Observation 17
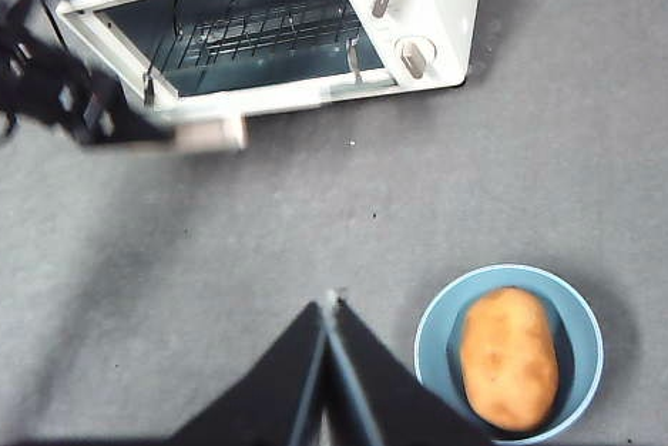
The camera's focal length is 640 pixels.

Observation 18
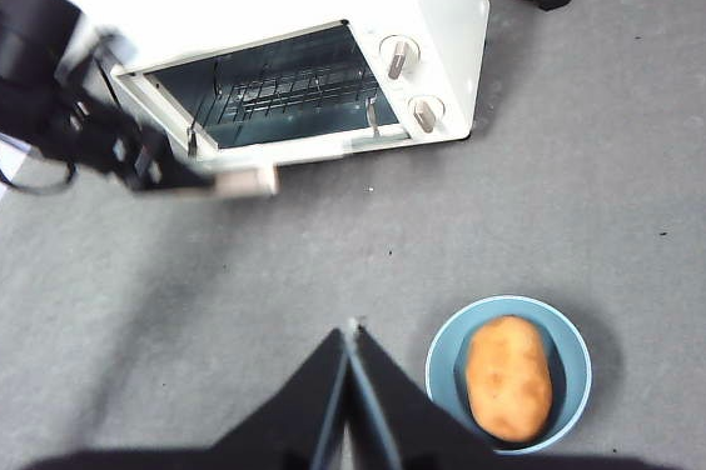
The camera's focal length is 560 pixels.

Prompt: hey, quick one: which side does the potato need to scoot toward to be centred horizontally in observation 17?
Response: Left.

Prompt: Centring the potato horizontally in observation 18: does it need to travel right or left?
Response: Left.

